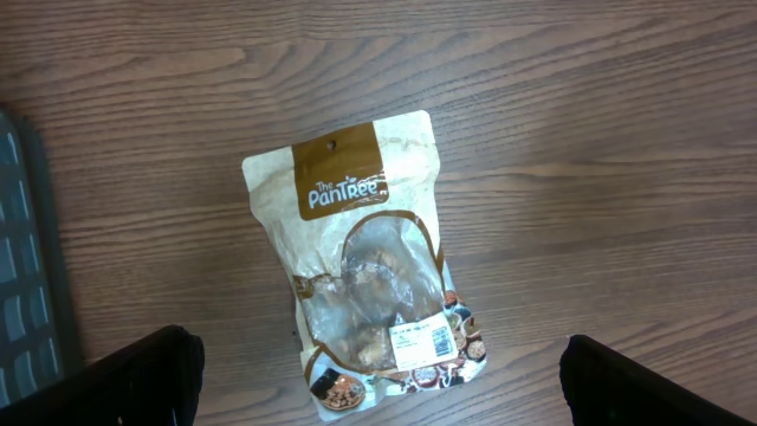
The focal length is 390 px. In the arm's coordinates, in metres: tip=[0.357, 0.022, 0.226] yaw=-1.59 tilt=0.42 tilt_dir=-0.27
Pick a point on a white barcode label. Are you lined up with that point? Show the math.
White barcode label: pixel (425, 344)
Spot straight below the gripper: (349, 244)
Error right in the picture ≈ 0.060 m
Error up in the picture ≈ -0.079 m
Picture right, in the arm's axes = (cos(yaw), sin(yaw)) = (cos(-1.59), sin(-1.59)) = (-0.019, -1.000)
Picture up, in the arm's axes = (-sin(yaw), cos(yaw)) = (1.000, -0.019)
Move = error right · picture right + error up · picture up = 0.060 · (-0.019, -1.000) + (-0.079) · (1.000, -0.019) = (-0.080, -0.058) m
New position = tip + move = (0.357, 0.022) + (-0.080, -0.058) = (0.277, -0.036) m
Length of the move = √((-0.080)² + (-0.058)²) = 0.099 m
Lined up (within 0.02 m)? 0.099 ≥ 0.02, so no
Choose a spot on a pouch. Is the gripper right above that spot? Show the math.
Pouch: pixel (368, 272)
Spot straight below the gripper: (349, 244)
Error right in the picture ≈ 0.014 m
Error up in the picture ≈ -0.023 m
Picture right, in the arm's axes = (cos(yaw), sin(yaw)) = (cos(-1.59), sin(-1.59)) = (-0.019, -1.000)
Picture up, in the arm's axes = (-sin(yaw), cos(yaw)) = (1.000, -0.019)
Move = error right · picture right + error up · picture up = 0.014 · (-0.019, -1.000) + (-0.023) · (1.000, -0.019) = (-0.023, -0.014) m
New position = tip + move = (0.357, 0.022) + (-0.023, -0.014) = (0.334, 0.008) m
Length of the move = √((-0.023)² + (-0.014)²) = 0.027 m
Lined up (within 0.02 m)? 0.027 ≥ 0.02, so no
